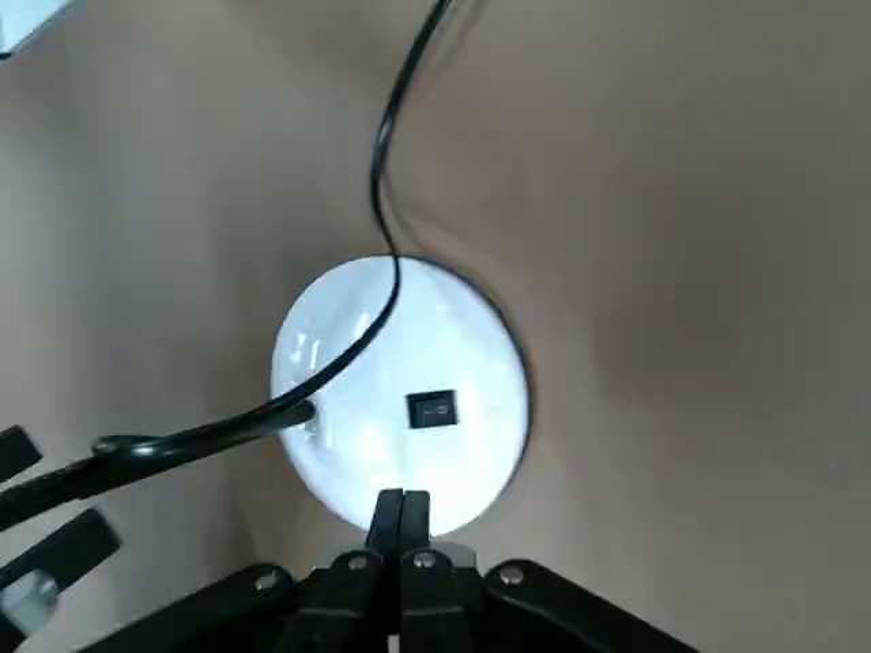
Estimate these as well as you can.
To pick up the small black switch near (x=430, y=408), how wide is it across (mm)? Reply in plain English.
=> Approximately 16 millimeters.
Can u tell how long the small black switch near (x=430, y=408) is
(in mm) Reply in plain English.
=> About 23 millimeters, I think.
Depth to the small black switch near (x=430, y=408), please. (in mm) Reply in plain English.
=> Depth: 245 millimeters.
